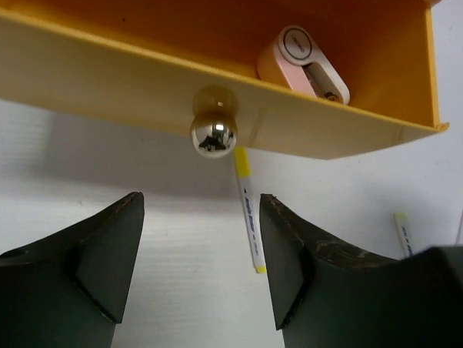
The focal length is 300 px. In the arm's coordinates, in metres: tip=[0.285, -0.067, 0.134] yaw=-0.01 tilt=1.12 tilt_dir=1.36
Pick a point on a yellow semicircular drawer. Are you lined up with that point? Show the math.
Yellow semicircular drawer: at (123, 51)
Spot straight below the gripper: (151, 211)
Gap right in the picture ≈ -0.044 m
Gap up in the picture ≈ 0.042 m
Picture right, in the arm's axes = (cos(yaw), sin(yaw)) = (cos(-0.01), sin(-0.01)) = (1.000, -0.010)
Picture up, in the arm's axes = (-sin(yaw), cos(yaw)) = (0.010, 1.000)
Move = gap right × picture right + gap up × picture up = -0.044 × (1.000, -0.010) + 0.042 × (0.010, 1.000) = (-0.044, 0.042) m
Goal = tip + move = (0.285, -0.067) + (-0.044, 0.042) = (0.241, -0.025) m
Distance to move = √((-0.044)² + 0.042²) = 0.061 m
Lined up (within 0.02 m)? 0.061 ≥ 0.02, so no
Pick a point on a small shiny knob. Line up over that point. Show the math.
Small shiny knob: at (214, 130)
Spot straight below the gripper: (151, 211)
Gap right in the picture ≈ 0.000 m
Gap up in the picture ≈ 0.030 m
Picture right, in the arm's axes = (cos(yaw), sin(yaw)) = (cos(-0.01), sin(-0.01)) = (1.000, -0.010)
Picture up, in the arm's axes = (-sin(yaw), cos(yaw)) = (0.010, 1.000)
Move = gap right × picture right + gap up × picture up = 0.000 × (1.000, -0.010) + 0.030 × (0.010, 1.000) = (0.000, 0.030) m
Goal = tip + move = (0.285, -0.067) + (0.000, 0.030) = (0.285, -0.037) m
Distance to move = √(0.000² + 0.030²) = 0.030 m
Lined up before the move (within 0.02 m)? 0.030 ≥ 0.02, so no
